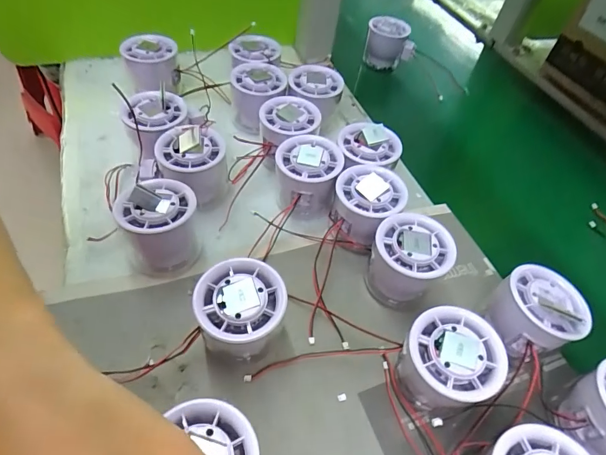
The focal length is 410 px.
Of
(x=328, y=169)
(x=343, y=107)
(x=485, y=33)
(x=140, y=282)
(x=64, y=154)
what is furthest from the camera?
(x=485, y=33)

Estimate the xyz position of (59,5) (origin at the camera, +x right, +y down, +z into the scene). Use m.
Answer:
(-0.250, -0.227, 0.419)

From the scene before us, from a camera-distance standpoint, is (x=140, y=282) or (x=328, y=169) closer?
(x=140, y=282)

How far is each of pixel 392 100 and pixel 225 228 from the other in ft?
1.21

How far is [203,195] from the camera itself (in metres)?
0.37

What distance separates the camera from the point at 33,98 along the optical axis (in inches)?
55.51

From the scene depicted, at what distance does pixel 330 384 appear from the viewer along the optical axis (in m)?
0.28

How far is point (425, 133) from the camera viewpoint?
0.80 meters

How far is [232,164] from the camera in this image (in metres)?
0.38

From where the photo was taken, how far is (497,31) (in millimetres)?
663

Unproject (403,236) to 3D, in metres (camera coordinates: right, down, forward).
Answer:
(0.074, 0.007, 0.304)

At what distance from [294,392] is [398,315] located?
101mm

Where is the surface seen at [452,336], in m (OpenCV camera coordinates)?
(0.093, 0.068, 0.254)

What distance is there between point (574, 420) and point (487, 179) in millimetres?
674

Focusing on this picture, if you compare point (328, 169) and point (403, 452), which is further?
point (328, 169)

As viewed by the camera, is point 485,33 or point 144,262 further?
point 485,33

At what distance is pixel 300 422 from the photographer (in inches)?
10.40

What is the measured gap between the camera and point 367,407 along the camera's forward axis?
27.5 cm

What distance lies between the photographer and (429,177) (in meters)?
0.88

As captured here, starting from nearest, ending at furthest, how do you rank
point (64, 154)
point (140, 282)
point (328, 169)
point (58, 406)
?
1. point (58, 406)
2. point (140, 282)
3. point (328, 169)
4. point (64, 154)

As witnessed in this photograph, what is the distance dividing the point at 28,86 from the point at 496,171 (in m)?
1.52

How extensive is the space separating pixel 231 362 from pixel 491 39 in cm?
66.6

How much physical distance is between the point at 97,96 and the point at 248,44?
18.9cm
